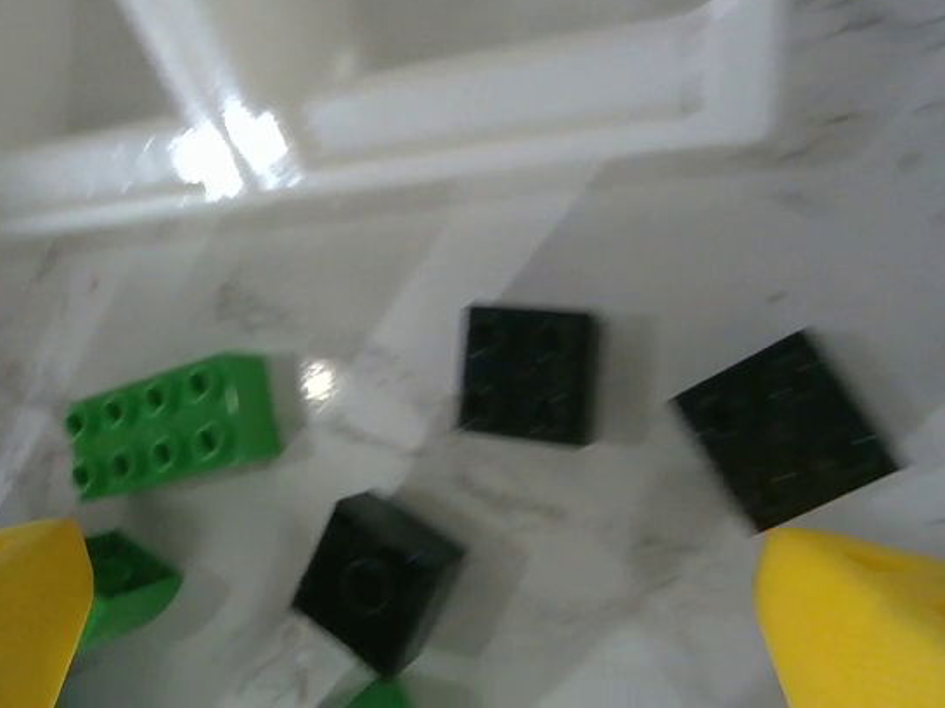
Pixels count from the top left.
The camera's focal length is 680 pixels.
Question: fingertips short of the black brick @ column 376, row 579 after moving the gripper 3 cm forward?
Answer: yes

Question: In the camera image, which side of the hand is the black brick @ column 376, row 579 on: right or left?
Answer: left

Question: Which way along the left-right axis of the frame is the hand from the green brick @ column 173, row 423?
Answer: right

Question: Is the green brick @ column 173, row 423 down or up from the black brick @ column 376, row 579, going by the image?
Answer: up

